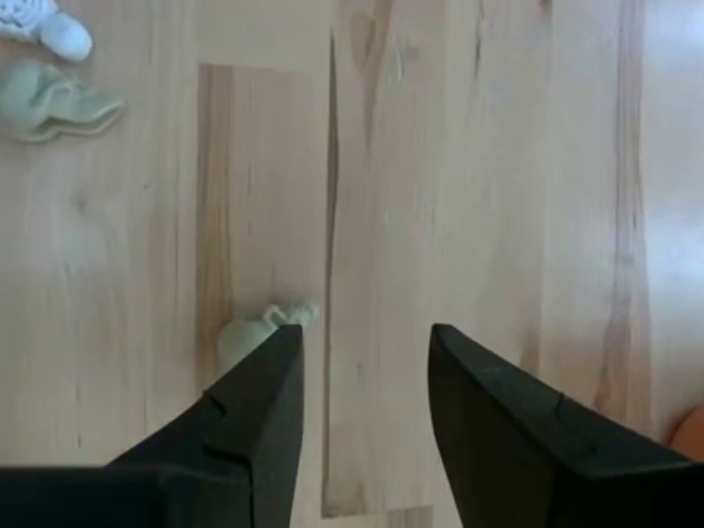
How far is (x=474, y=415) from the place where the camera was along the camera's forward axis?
8.3 centimetres

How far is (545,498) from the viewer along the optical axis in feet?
0.211

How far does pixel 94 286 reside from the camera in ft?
0.539

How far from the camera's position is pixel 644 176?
228 millimetres

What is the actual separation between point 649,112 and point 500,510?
0.675 feet

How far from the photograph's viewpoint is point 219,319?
177 millimetres

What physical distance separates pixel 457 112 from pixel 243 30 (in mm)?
80

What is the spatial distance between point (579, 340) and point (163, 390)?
0.522 feet

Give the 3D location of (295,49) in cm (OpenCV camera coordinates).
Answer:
(-1.9, -7.1, 18.0)

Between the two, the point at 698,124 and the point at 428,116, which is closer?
the point at 428,116

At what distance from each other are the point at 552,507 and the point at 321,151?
0.142m

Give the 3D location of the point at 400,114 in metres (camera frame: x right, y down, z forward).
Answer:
(0.017, -0.053, 0.193)

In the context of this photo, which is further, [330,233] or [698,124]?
[698,124]

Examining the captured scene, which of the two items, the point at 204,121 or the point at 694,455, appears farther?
the point at 694,455

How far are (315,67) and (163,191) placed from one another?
6.5cm

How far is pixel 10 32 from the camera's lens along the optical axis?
0.483 feet

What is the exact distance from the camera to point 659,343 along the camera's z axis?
0.769 ft

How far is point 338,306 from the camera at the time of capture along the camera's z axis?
0.189 metres

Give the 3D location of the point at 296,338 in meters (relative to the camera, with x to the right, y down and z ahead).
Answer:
(-0.010, 0.013, 0.098)

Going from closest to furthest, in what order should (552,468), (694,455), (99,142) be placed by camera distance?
1. (552,468)
2. (99,142)
3. (694,455)

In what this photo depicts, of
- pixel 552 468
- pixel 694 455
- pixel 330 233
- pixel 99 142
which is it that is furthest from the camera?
pixel 694 455

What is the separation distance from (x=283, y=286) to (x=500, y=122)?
0.333 feet

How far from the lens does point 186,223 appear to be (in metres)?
0.172
